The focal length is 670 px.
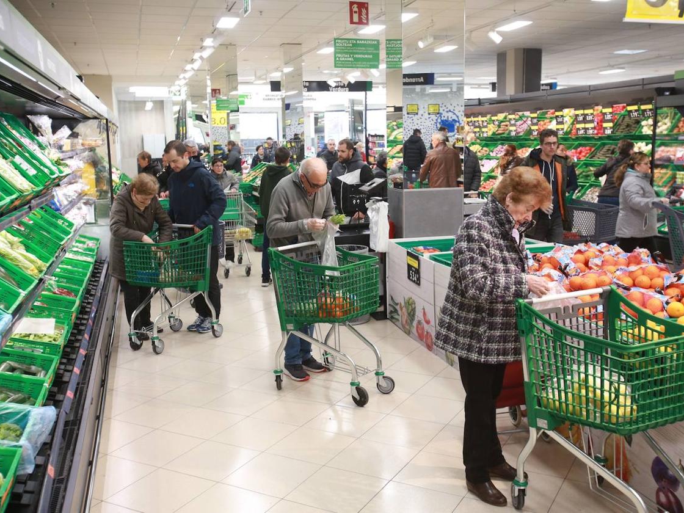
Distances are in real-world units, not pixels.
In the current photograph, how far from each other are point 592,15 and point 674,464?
11.8 meters

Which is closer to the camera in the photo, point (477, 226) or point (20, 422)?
point (20, 422)

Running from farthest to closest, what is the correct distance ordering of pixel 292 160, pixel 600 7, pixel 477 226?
pixel 292 160 > pixel 600 7 > pixel 477 226

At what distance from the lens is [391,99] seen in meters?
7.06

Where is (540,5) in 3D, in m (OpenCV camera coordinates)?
(3.47, -4.40, 11.74)

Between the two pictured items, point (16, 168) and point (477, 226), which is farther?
point (16, 168)

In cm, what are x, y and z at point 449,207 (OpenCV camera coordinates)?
(107, -49, 667)

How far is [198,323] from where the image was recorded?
6.40m

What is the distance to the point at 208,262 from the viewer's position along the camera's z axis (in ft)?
18.7

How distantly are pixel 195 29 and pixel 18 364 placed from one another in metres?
11.6

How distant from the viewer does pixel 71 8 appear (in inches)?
424

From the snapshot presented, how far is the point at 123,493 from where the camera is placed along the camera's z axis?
11.2 feet

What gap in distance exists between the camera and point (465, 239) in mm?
3024

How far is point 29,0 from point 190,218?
6197mm

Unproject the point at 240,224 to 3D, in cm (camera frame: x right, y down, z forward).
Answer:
(-142, -45, 933)

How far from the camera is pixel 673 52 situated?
1845cm

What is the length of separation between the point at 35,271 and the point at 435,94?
16.3 ft

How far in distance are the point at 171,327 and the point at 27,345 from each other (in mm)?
3223

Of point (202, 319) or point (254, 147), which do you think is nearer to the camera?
point (202, 319)

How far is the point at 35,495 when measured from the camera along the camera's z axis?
2276 millimetres

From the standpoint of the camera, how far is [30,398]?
282cm

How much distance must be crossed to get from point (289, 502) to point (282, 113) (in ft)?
48.7

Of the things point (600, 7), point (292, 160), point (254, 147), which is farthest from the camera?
point (254, 147)
